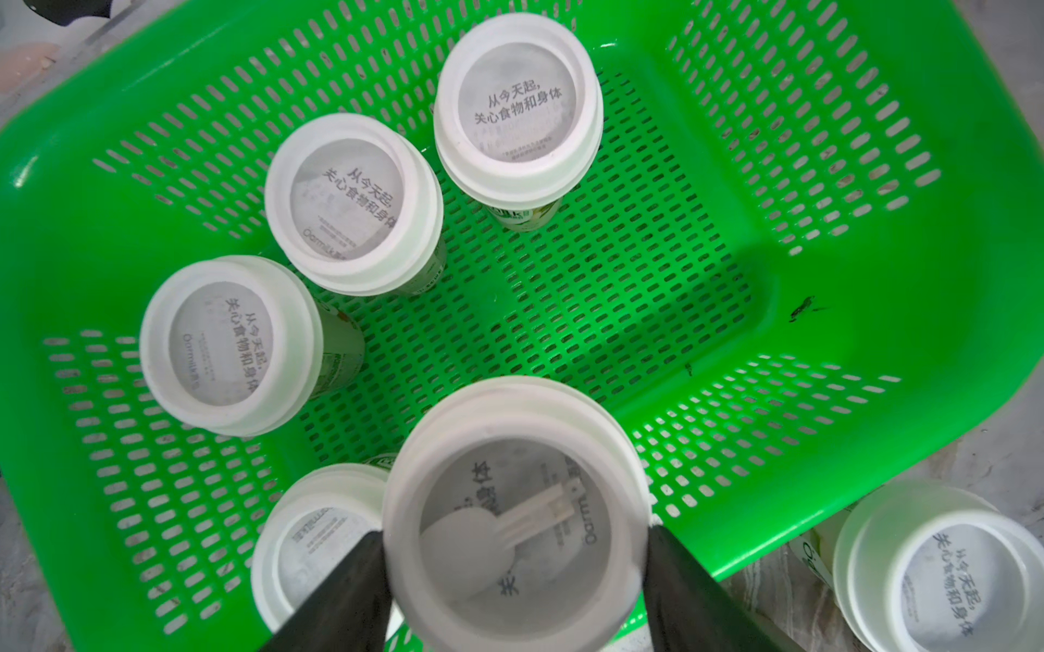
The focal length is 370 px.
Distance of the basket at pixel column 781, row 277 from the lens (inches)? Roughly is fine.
8 in

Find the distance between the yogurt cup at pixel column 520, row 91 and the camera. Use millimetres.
145 mm

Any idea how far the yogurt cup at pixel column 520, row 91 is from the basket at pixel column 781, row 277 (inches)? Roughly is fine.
7 in

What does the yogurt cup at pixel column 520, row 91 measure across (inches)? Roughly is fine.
3 in

